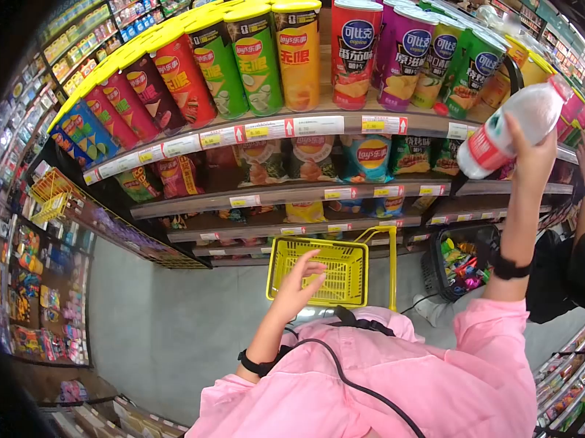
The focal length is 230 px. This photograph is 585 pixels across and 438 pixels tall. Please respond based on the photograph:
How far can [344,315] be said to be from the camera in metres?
0.492

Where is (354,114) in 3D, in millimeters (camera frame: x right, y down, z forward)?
(120, -213, 408)

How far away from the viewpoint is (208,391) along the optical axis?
0.998 ft

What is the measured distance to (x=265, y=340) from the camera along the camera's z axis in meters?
0.345

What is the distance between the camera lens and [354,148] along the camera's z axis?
0.520m

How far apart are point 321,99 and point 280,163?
0.246 m

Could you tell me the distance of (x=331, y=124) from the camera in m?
0.394

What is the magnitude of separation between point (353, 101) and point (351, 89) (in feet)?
0.091

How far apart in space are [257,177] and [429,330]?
124.3 cm

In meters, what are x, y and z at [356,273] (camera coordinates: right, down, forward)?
(0.295, 0.256, 0.998)

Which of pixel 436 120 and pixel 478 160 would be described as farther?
pixel 436 120

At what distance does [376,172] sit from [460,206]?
0.563 metres

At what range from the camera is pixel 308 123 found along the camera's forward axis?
0.399 meters

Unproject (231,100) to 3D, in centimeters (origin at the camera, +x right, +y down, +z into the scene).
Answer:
(-12.4, -22.9, 38.3)

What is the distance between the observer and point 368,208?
0.851 metres

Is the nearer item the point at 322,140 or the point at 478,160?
the point at 478,160

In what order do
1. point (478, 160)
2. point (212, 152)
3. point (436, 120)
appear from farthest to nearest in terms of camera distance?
point (212, 152)
point (436, 120)
point (478, 160)

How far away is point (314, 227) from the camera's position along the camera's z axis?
2.968 feet

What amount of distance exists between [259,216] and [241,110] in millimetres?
548

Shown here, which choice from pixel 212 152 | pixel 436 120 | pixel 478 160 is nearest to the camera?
pixel 478 160

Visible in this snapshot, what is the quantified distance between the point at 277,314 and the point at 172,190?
0.533m

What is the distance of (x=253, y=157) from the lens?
58.5 centimetres
